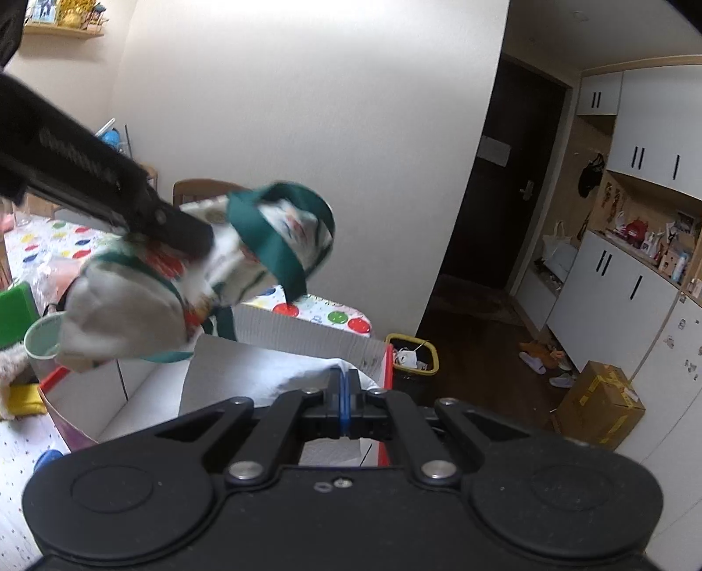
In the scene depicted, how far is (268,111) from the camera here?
1.061 metres

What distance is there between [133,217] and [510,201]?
2994 mm

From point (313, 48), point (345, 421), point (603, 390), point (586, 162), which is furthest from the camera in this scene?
point (586, 162)

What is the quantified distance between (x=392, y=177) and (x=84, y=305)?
3.825 ft

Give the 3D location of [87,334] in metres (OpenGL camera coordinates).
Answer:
(-0.097, -0.013, -0.094)

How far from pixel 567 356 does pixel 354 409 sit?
2.313 meters

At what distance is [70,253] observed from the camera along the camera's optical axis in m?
0.535

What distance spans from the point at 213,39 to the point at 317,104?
1.835 feet

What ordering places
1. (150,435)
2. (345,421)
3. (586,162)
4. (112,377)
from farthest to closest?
(586,162) > (112,377) > (345,421) > (150,435)

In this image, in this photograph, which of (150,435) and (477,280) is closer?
(150,435)

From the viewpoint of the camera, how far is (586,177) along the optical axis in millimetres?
2092

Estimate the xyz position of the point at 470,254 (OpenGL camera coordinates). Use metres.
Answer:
(1.120, 0.406, -2.763)

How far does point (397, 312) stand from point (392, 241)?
31.3 cm

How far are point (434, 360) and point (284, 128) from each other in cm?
108.3

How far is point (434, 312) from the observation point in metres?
2.300

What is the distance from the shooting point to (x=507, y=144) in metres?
2.304

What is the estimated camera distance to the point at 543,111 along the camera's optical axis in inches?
82.33

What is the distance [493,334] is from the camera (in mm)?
2195

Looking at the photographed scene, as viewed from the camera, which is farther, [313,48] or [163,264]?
[313,48]

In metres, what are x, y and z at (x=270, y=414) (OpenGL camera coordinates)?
(-0.020, -0.031, -0.083)

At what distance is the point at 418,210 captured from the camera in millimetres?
1179

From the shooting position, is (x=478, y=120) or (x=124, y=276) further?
(x=478, y=120)

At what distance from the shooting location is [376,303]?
137.7 centimetres
